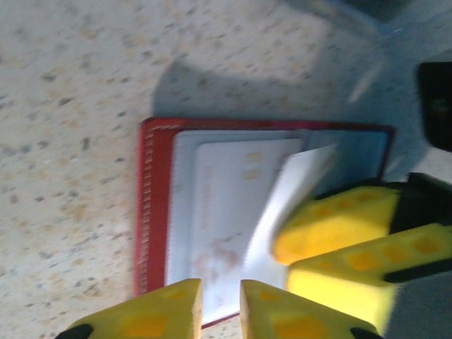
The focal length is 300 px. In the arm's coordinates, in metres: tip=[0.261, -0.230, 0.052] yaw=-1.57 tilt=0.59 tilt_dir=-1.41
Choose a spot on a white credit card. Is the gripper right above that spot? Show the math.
White credit card: pixel (236, 173)
Where the gripper would land: (173, 242)
Offset right in the picture: about 0.029 m
Offset up in the picture: about 0.024 m
Picture right, in the arm's axes = (cos(yaw), sin(yaw)) = (cos(-1.57), sin(-1.57)) = (0.001, -1.000)
Picture up, in the arm's axes = (-sin(yaw), cos(yaw)) = (1.000, 0.001)
Move = offset right * picture right + offset up * picture up = 0.029 * (0.001, -1.000) + 0.024 * (1.000, 0.001) = (0.024, -0.029) m
Goal = tip + move = (0.261, -0.230) + (0.024, -0.029) = (0.285, -0.259) m
Length of the move = sqrt(0.024^2 + (-0.029)^2) = 0.038 m
Lined up (within 0.02 m)? 0.038 >= 0.02, so no
